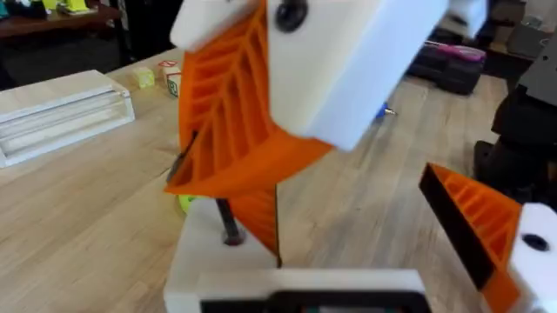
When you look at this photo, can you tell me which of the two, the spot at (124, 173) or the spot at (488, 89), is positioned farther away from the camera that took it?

The spot at (488, 89)

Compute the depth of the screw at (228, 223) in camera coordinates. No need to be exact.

11 centimeters

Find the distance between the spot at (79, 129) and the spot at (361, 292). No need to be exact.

51 centimeters

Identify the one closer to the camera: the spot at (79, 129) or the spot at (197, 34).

The spot at (197, 34)

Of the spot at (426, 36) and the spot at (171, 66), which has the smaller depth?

The spot at (426, 36)

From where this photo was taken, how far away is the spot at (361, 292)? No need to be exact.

8 centimeters

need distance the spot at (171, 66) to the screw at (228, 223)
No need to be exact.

59 centimeters

